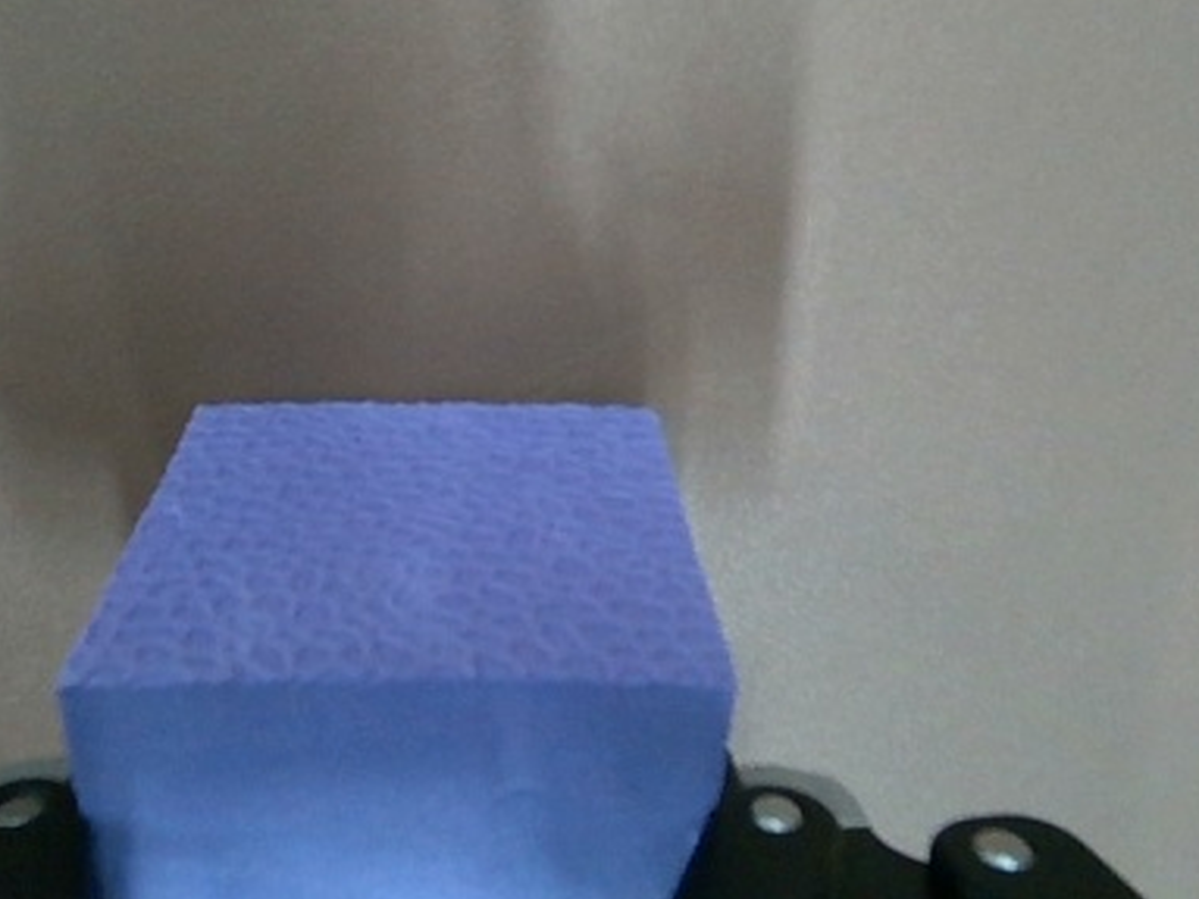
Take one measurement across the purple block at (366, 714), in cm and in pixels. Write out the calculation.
Physical size ~ 5.8 cm
Edge pixels: (64, 714), (730, 714)
Size in the image = 730 - 64 = 666 px
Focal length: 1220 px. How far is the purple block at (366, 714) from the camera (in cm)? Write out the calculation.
Distance from the camera = focal length * physical size / size in the image = 1220 * 5.8 / 666 = 10.6 cm
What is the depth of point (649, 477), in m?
0.141
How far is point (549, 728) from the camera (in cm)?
10.5
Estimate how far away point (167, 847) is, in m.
0.107
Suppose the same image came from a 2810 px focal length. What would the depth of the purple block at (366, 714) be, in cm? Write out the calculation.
Distance from the camera = focal length * physical size / size in the image = 2810 * 5.8 / 666 = 24.5 cm
